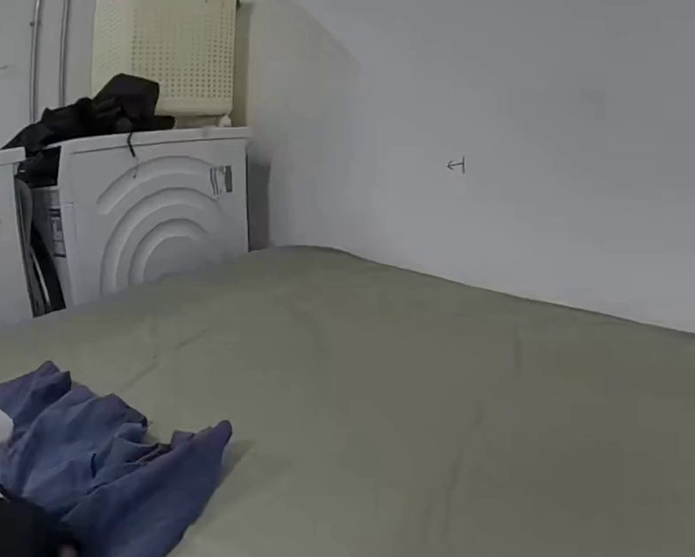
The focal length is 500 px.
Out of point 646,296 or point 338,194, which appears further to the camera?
point 338,194

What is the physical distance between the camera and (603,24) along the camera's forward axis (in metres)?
0.872

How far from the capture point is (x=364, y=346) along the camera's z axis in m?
0.707

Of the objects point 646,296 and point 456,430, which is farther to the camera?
point 646,296

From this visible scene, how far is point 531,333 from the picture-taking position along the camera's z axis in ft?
2.500

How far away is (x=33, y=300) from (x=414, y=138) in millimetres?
946

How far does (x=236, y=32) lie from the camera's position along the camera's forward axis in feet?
5.021

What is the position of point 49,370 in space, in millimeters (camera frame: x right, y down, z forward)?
(-431, 109, 635)

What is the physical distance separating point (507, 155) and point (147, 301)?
806mm

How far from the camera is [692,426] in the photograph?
1.537 ft

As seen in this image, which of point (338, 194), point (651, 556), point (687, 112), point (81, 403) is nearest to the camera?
point (651, 556)

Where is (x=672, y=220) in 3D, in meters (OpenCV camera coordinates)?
(0.635, -0.142, 0.852)

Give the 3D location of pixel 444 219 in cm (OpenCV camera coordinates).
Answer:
(22.9, -14.5, 118.6)

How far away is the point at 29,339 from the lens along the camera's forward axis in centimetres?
76.9

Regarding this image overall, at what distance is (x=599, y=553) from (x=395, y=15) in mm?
1241

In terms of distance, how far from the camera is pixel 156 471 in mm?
399

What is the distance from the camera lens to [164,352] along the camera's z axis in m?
0.697

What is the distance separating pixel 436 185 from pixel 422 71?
0.939ft

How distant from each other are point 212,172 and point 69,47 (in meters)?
0.996

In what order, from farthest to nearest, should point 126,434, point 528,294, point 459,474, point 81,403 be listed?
1. point 528,294
2. point 81,403
3. point 126,434
4. point 459,474

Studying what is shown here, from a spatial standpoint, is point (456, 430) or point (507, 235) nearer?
point (456, 430)

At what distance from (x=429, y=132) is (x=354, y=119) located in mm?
230

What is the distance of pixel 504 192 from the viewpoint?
1.080 m
